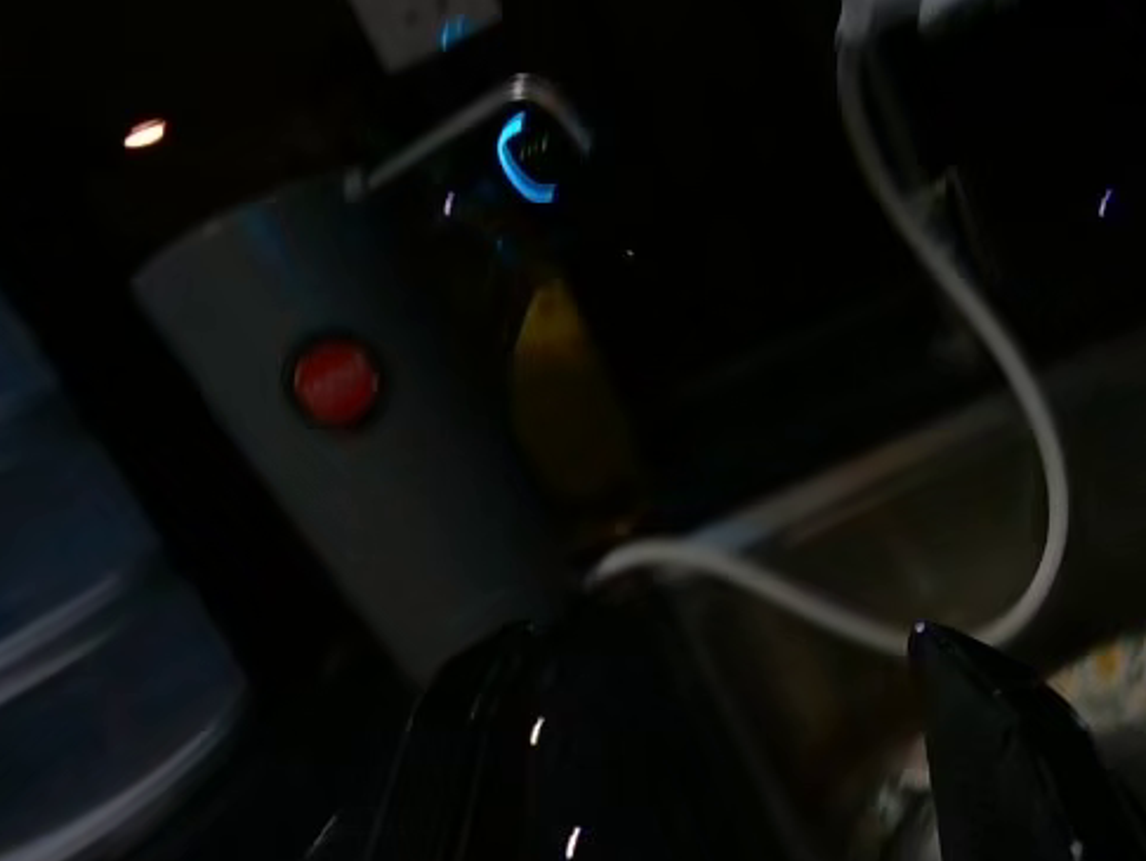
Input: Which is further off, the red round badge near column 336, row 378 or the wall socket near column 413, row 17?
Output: the wall socket
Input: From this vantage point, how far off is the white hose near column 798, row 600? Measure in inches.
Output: 21 inches
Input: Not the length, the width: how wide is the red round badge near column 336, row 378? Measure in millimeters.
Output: 37 millimeters
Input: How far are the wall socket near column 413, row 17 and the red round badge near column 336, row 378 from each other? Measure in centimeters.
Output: 30 centimeters
